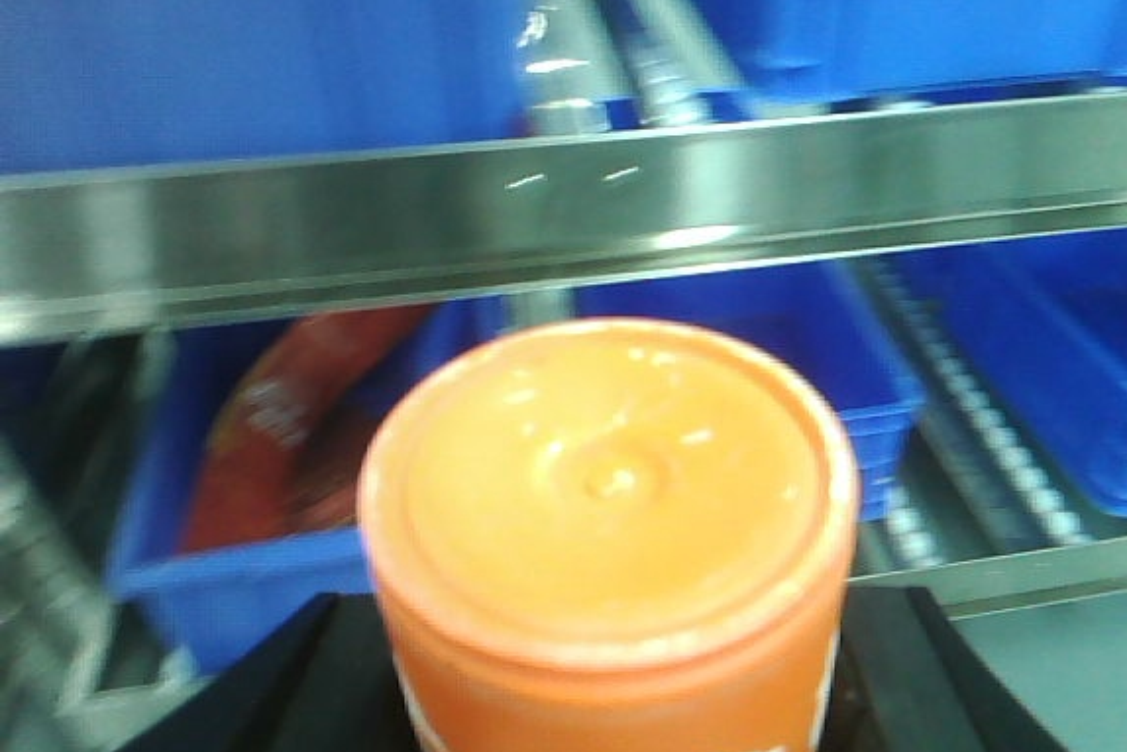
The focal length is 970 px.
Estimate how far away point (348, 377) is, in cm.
124.4
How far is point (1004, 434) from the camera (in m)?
1.234
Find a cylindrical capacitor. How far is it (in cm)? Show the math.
Location: (609, 499)
Endpoints: (379, 604), (843, 604)
Apparent size = 843 - 379 = 464 px
True size ~ 4.2 cm
Distance from the camera = focal length * true size / apparent size = 970 * 4.2 / 464 = 8.8 cm
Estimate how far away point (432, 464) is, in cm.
9.7
